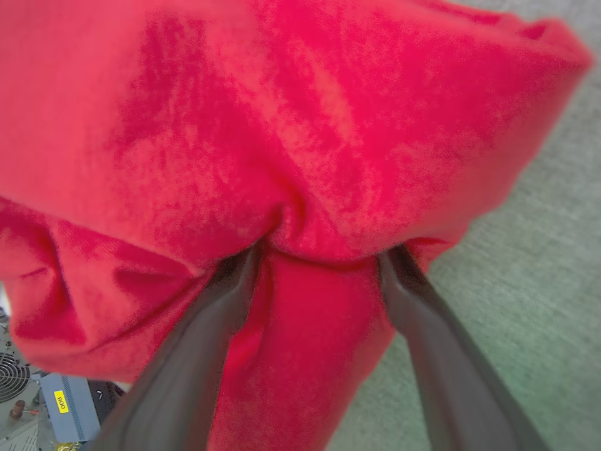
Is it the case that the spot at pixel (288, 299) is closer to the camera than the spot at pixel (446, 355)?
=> no
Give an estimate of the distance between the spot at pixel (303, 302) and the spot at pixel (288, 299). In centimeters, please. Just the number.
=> 0.5
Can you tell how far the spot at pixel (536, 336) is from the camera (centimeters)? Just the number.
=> 8.2
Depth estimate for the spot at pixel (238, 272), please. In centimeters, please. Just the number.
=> 8.8
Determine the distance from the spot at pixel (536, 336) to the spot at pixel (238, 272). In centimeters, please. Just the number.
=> 8.6
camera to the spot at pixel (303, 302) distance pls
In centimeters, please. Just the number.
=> 9.7
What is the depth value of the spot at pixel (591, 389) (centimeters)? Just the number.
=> 7.6
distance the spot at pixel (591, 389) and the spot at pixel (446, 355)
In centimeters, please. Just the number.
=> 5.1
